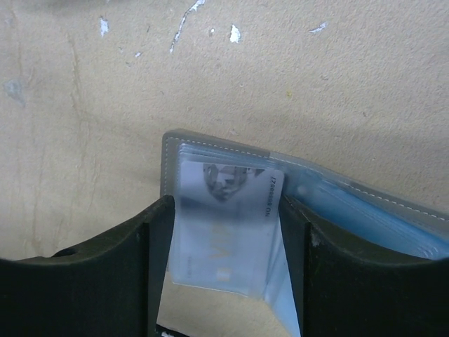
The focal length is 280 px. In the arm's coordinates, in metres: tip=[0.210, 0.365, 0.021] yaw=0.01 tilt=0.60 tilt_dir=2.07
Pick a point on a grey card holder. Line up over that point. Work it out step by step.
Grey card holder: pixel (170, 161)
Going straight down, the gripper lands at: (227, 201)
Error right in the image ≈ -0.037 m
Error up in the image ≈ 0.016 m
Image right, in the arm's axes = (cos(yaw), sin(yaw)) = (cos(0.01), sin(0.01)) = (1.000, 0.010)
Image up, in the arm's axes = (-sin(yaw), cos(yaw)) = (-0.010, 1.000)
Move = error right · image right + error up · image up = -0.037 · (1.000, 0.010) + 0.016 · (-0.010, 1.000) = (-0.037, 0.016) m
Goal = tip + move = (0.210, 0.365) + (-0.037, 0.016) = (0.173, 0.381) m
Distance to move = √((-0.037)² + 0.016²) = 0.040 m
Lined up before moving (within 0.02 m)? 0.040 ≥ 0.02, so no
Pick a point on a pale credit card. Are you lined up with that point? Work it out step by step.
Pale credit card: pixel (224, 239)
Going straight down, the gripper lands at: (227, 201)
Error right in the image ≈ -0.002 m
Error up in the image ≈ -0.026 m
Image right, in the arm's axes = (cos(yaw), sin(yaw)) = (cos(0.01), sin(0.01)) = (1.000, 0.010)
Image up, in the arm's axes = (-sin(yaw), cos(yaw)) = (-0.010, 1.000)
Move = error right · image right + error up · image up = -0.002 · (1.000, 0.010) + (-0.026) · (-0.010, 1.000) = (-0.002, -0.026) m
Goal = tip + move = (0.210, 0.365) + (-0.002, -0.026) = (0.208, 0.339) m
Distance to move = √((-0.002)² + (-0.026)²) = 0.026 m
Lined up (within 0.02 m)? 0.026 ≥ 0.02, so no
